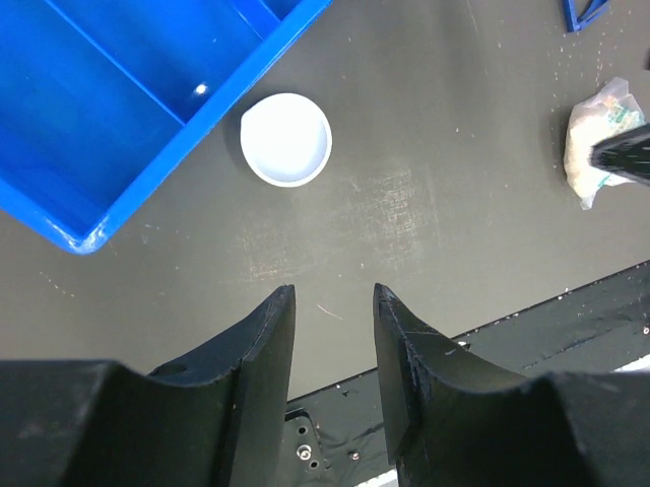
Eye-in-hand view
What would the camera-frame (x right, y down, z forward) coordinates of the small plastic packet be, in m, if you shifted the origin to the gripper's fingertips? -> 0.253, -0.137, 0.205
